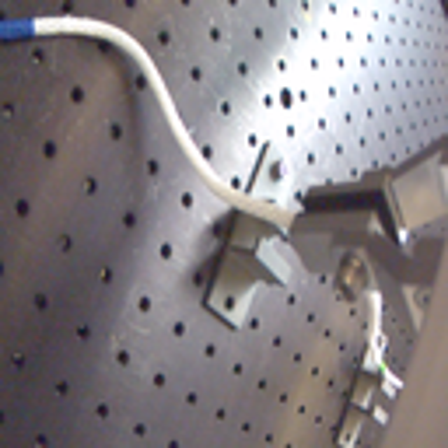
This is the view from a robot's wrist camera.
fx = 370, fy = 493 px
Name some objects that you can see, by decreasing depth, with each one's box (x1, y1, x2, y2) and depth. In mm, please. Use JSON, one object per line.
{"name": "gray metal bracket", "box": [206, 147, 290, 329], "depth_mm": 212}
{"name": "white cable", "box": [35, 18, 294, 228], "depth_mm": 149}

